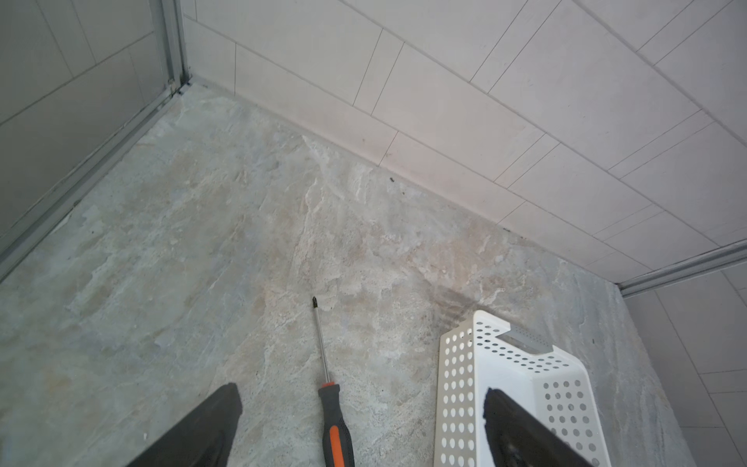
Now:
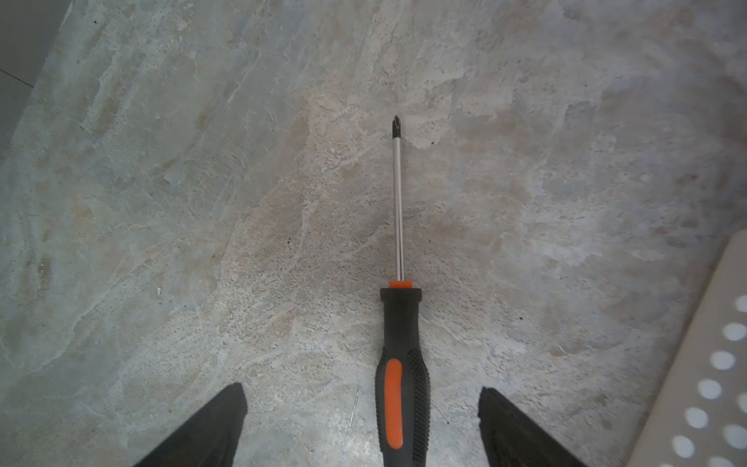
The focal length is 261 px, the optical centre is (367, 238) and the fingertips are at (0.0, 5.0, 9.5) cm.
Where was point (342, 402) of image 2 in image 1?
out of view
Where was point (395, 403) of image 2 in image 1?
[338, 453]
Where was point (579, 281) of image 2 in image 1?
[400, 366]
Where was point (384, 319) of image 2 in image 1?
[322, 407]
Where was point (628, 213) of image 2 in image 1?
[410, 333]
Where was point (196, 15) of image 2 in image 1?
[185, 236]
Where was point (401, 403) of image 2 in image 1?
[341, 451]
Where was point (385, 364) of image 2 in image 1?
[329, 430]
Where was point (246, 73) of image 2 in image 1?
[222, 272]
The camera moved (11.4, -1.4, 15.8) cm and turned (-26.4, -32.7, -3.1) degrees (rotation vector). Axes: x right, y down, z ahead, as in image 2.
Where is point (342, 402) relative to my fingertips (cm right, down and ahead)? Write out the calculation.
Match in image 1: out of view, so can't triangulate
Depth by eye ≈ 16.5 cm
Right of the camera ≈ -1.5 cm
Down from the camera ≈ 9.7 cm
From the fingertips = (right, down, depth) - fingertips = (-1.5, 9.7, 16.5) - (0.0, 5.0, 9.5) = (-1.5, 4.7, 7.0) cm
Would closing now pinch that exact spot? no
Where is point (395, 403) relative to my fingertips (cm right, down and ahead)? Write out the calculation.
Match in image 1: (338, 453)
Lens distortion: small, but non-square pixels can throw off triangulation
Depth by eye ≈ 13.9 cm
Right of the camera ≈ 1.5 cm
Down from the camera ≈ 8.2 cm
From the fingertips = (right, down, depth) - fingertips = (1.5, 8.2, 13.9) - (0.0, 5.0, 9.5) = (1.5, 3.2, 4.4) cm
Would closing now pinch that exact spot? no
